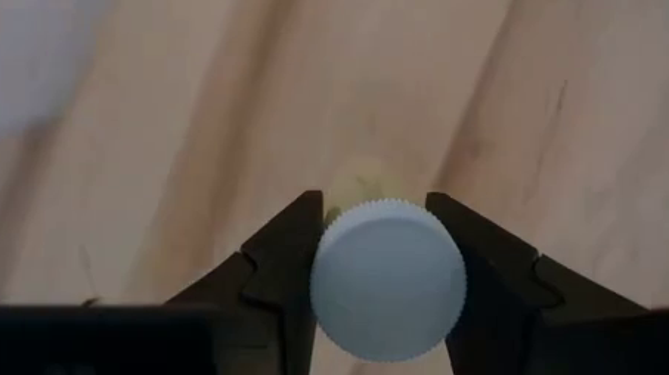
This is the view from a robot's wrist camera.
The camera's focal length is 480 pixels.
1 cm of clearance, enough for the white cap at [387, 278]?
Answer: No.
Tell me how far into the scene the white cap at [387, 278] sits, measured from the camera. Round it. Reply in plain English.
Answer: From the lens, the white cap at [387, 278] is about 0.08 m away.
